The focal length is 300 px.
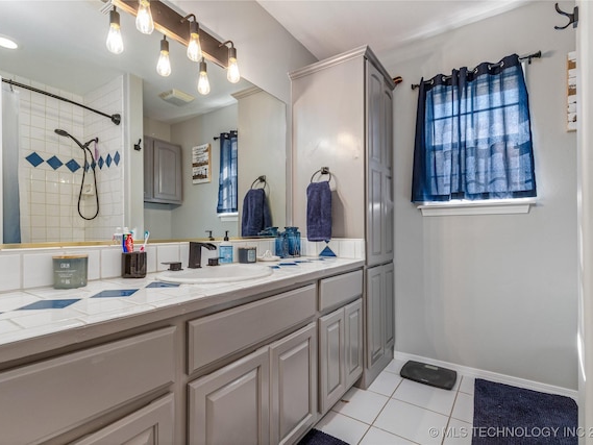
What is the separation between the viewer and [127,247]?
1164 mm

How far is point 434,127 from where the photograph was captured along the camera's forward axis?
227 centimetres

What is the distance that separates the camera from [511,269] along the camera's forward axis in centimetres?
206

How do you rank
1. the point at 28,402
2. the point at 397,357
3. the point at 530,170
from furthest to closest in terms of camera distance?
the point at 397,357 → the point at 530,170 → the point at 28,402

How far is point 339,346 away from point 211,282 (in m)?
0.91

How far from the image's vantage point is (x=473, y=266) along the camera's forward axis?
2180 millimetres

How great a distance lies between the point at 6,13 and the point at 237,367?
1405mm

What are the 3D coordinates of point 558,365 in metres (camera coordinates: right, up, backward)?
(1.64, -0.90, -1.93)

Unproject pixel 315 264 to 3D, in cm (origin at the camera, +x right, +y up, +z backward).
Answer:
(10, -23, -168)

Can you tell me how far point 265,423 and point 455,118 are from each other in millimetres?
2227

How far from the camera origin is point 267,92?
2087 millimetres

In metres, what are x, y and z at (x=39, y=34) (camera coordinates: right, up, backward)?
(-0.92, 0.67, -1.02)

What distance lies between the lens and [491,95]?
2069 mm

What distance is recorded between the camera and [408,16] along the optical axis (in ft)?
6.98

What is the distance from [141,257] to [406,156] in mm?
2060

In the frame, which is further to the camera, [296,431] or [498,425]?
[498,425]

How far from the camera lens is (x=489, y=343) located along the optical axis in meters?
2.13

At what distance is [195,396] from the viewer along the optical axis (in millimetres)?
833

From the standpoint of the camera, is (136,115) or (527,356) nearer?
(136,115)

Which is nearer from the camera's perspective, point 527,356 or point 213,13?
point 213,13

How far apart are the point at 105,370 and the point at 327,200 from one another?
1582mm

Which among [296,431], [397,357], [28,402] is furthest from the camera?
[397,357]

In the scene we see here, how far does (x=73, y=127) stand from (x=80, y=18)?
0.45m
